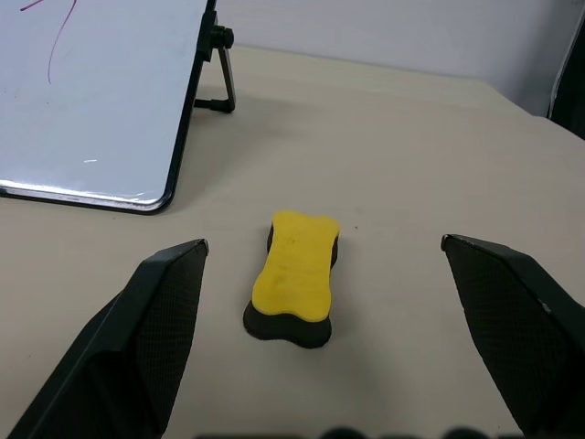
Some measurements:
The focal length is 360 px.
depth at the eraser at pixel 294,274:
0.176 metres
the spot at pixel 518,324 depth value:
0.071 metres
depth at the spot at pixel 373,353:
0.163 metres
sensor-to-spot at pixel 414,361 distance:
0.159 metres
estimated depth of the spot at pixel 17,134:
0.229 metres
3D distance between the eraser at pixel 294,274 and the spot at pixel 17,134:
0.202 metres
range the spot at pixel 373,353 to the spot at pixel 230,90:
0.261 metres
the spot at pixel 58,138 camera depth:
0.231 metres
